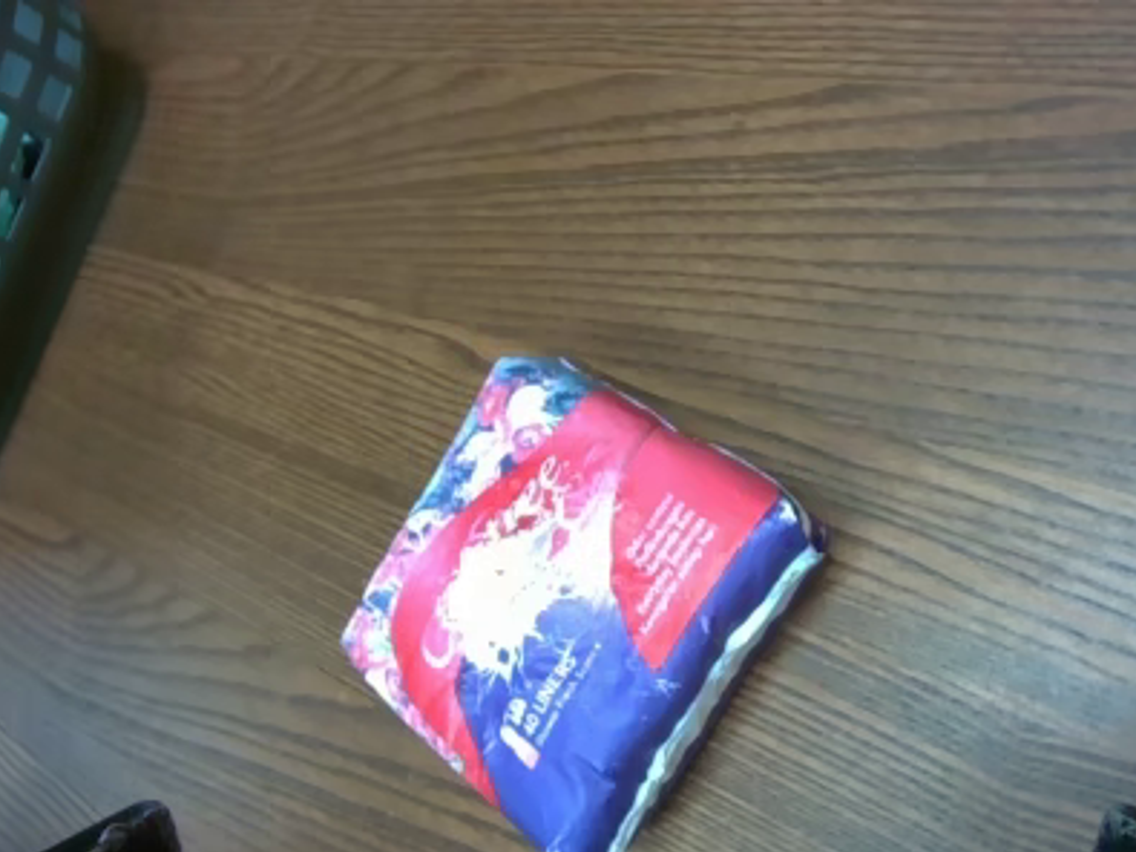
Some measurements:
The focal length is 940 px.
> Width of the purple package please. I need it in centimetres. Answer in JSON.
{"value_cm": 12.3}
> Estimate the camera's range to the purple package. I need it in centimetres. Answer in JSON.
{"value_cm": 28.4}
